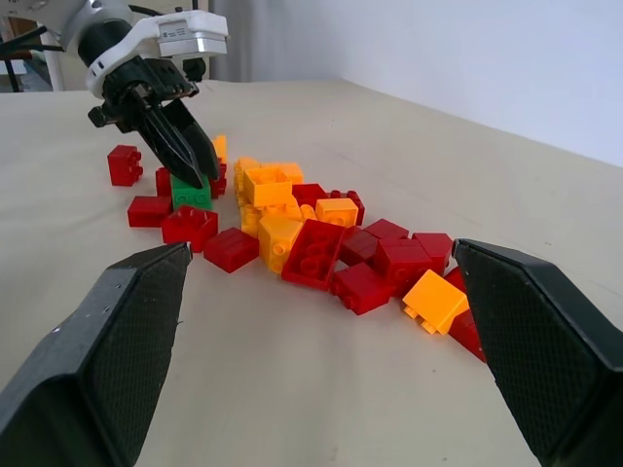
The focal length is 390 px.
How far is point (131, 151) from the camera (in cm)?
36.6
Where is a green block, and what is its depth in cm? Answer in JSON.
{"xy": [191, 193], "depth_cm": 31.9}
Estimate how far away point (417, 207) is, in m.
0.394
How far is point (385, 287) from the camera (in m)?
0.260
